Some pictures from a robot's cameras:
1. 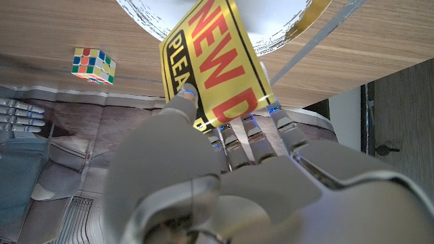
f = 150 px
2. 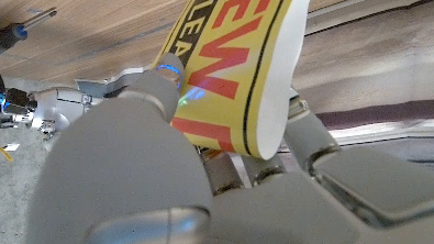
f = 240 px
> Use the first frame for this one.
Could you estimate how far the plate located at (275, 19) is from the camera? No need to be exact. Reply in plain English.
Maybe 8 inches.
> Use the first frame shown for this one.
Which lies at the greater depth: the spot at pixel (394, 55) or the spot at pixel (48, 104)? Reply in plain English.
My answer is the spot at pixel (48, 104).
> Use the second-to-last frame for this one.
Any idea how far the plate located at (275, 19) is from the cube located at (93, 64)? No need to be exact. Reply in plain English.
About 15 inches.
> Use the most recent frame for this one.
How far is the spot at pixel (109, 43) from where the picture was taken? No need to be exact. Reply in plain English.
That's 23 inches.
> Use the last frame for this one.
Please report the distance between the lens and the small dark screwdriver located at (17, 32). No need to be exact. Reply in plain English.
It's about 17 inches away.
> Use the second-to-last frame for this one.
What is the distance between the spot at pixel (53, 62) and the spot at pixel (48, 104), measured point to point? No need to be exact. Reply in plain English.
Best guess: 15 inches.
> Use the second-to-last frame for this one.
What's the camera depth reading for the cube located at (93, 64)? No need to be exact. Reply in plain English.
Roughly 13 inches.
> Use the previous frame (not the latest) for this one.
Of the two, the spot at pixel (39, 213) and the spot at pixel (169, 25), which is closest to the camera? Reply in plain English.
The nearer one is the spot at pixel (169, 25).
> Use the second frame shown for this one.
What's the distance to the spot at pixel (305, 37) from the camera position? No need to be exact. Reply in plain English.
Close to 22 inches.
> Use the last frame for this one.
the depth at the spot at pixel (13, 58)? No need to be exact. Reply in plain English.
23 inches, roughly.
